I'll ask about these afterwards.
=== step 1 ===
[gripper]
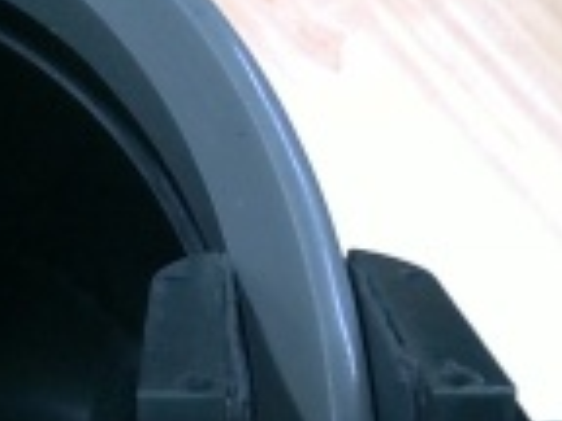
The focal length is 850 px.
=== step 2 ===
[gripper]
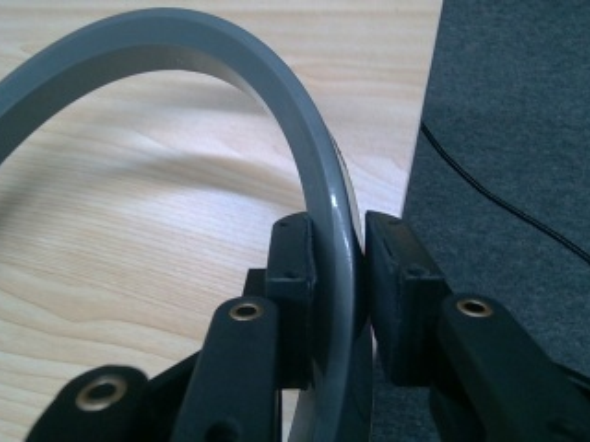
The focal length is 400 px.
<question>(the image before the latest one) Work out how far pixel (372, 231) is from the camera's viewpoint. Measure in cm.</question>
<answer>about 43.5 cm</answer>
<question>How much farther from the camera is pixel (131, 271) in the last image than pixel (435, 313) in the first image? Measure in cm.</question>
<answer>11.6 cm</answer>
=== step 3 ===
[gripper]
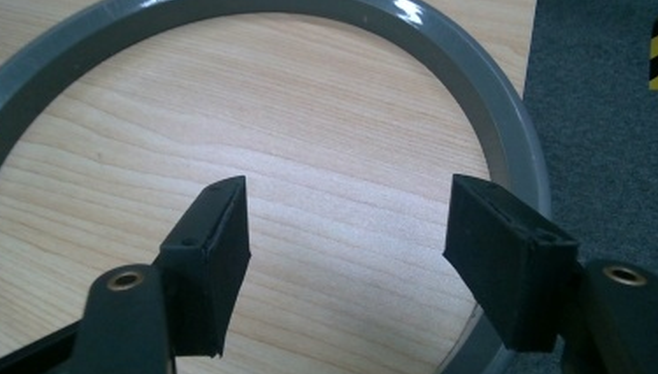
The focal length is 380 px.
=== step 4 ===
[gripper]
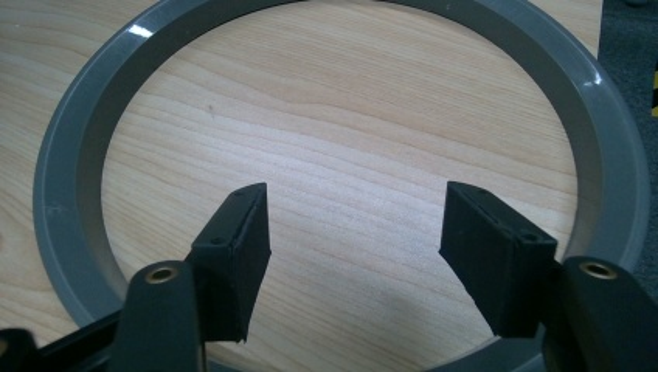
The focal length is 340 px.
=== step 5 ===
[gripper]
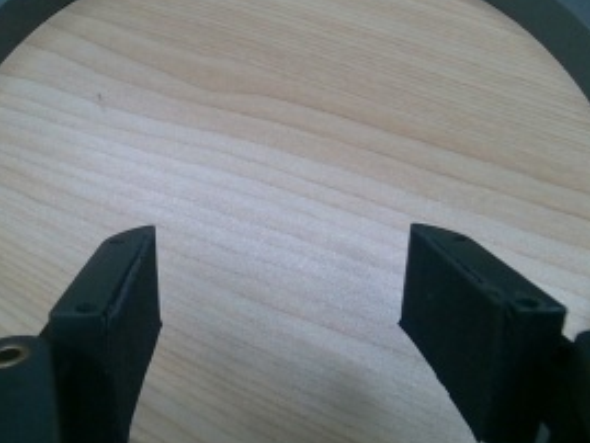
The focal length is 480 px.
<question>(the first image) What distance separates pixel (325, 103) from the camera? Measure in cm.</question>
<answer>about 47.8 cm</answer>
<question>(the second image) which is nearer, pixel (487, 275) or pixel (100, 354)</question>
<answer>pixel (100, 354)</answer>
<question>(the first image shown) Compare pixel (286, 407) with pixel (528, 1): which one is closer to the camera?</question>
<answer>pixel (286, 407)</answer>
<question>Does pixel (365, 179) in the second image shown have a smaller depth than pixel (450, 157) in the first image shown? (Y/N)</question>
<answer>Y</answer>
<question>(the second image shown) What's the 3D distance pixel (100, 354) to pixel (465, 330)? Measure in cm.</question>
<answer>about 18.0 cm</answer>
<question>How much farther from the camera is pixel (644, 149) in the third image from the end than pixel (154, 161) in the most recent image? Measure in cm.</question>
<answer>79.3 cm</answer>
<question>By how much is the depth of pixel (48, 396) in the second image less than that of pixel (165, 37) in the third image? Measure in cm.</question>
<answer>3.2 cm</answer>
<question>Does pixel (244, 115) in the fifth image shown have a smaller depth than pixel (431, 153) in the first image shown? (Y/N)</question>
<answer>Y</answer>
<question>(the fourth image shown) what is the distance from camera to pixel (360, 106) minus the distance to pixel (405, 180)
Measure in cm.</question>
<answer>about 2.4 cm</answer>
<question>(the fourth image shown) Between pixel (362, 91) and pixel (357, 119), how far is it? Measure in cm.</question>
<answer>about 1.9 cm</answer>
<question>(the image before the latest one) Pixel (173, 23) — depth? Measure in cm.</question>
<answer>about 19.5 cm</answer>
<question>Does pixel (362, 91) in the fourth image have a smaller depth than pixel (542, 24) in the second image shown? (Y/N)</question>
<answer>Y</answer>
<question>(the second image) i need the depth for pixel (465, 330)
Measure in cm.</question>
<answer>about 6.3 cm</answer>
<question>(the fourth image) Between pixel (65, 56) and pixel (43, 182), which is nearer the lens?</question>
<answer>pixel (43, 182)</answer>
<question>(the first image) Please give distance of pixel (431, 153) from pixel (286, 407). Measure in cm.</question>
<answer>about 38.4 cm</answer>
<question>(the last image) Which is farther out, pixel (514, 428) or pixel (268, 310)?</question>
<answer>pixel (268, 310)</answer>
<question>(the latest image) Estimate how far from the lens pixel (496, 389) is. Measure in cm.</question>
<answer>about 7.4 cm</answer>
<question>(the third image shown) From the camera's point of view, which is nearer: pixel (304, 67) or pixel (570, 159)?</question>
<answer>pixel (304, 67)</answer>
